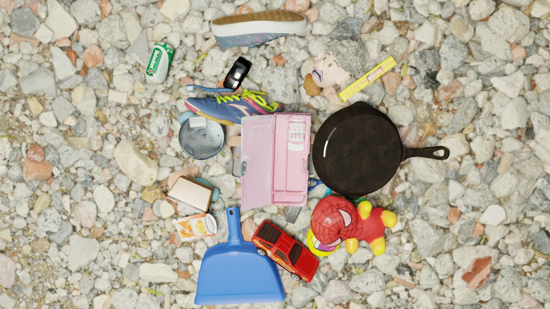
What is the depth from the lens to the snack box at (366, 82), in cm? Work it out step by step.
Edges: (339, 99), (394, 59)
Physical size parallel to the image plane ~ 16.8 cm
Size in the image = sqrt((394 - 339)**2 + (99 - 59)**2) = 68 px
Focal length ~ 390 px
Depth = focal length * physical size / size in the image = 390 * 16.8 / 68 = 96.4 cm
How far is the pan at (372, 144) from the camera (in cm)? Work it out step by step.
Edges: (339, 193), (444, 146)
Physical size parallel to the image plane ~ 28.2 cm
Size in the image = sqrt((444 - 339)**2 + (193 - 146)**2) = 115 px
Depth = focal length * physical size / size in the image = 390 * 28.2 / 115 = 95.6 cm
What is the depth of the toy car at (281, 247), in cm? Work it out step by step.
Edges: (255, 231), (314, 274)
Physical size parallel to the image plane ~ 19.0 cm
Size in the image = sqrt((314 - 255)**2 + (274 - 231)**2) = 73 px
Depth = focal length * physical size / size in the image = 390 * 19.0 / 73 = 101.5 cm
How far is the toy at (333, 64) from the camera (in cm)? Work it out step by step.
Edges: (303, 85), (364, 51)
Physical size parallel to the image plane ~ 17.0 cm
Size in the image = sqrt((364 - 303)**2 + (85 - 51)**2) = 70 px
Depth = focal length * physical size / size in the image = 390 * 17.0 / 70 = 94.7 cm
